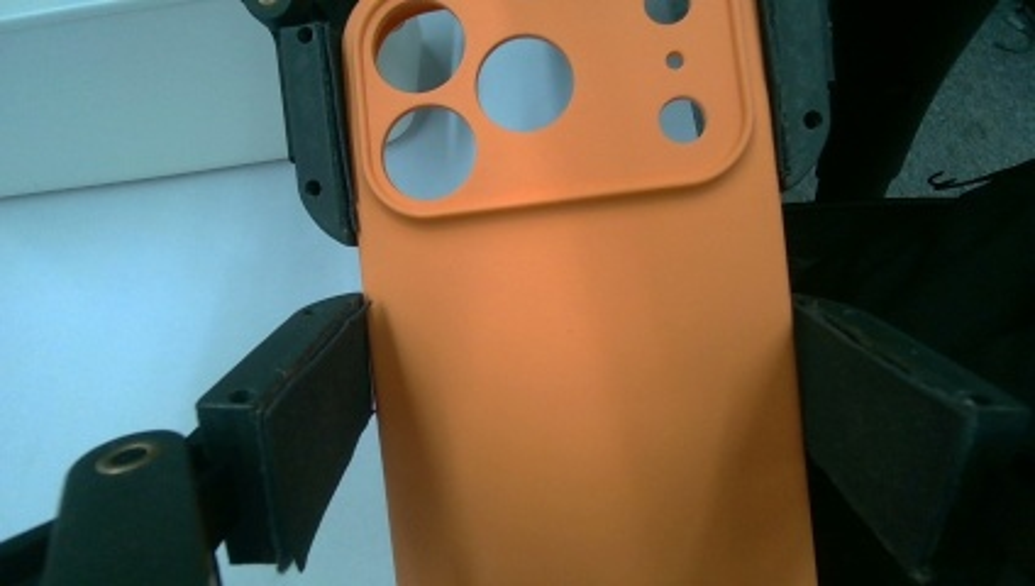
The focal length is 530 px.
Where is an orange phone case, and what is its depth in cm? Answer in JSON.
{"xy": [577, 286], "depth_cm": 8.5}
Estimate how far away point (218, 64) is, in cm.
20.8
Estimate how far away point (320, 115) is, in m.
0.088
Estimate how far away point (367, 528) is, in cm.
18.3
